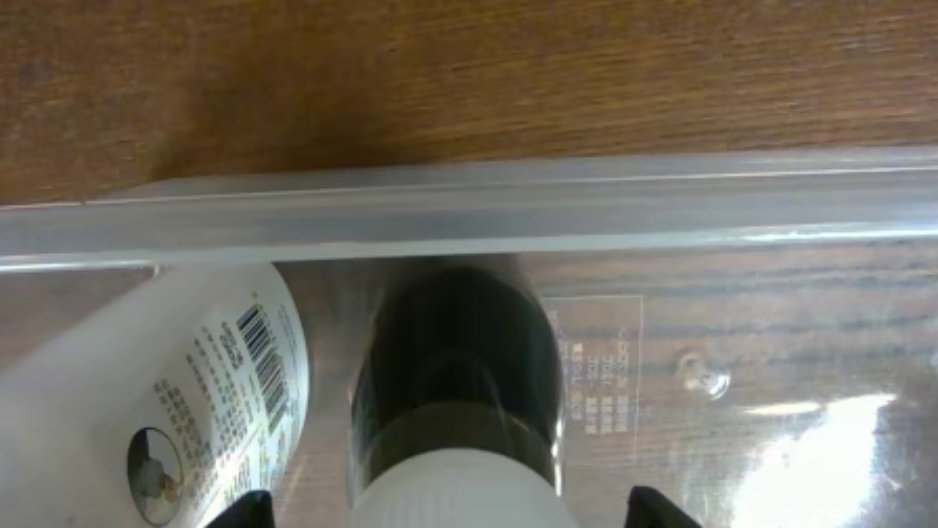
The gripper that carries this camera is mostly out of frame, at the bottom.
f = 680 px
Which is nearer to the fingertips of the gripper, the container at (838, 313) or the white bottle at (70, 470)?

The white bottle.

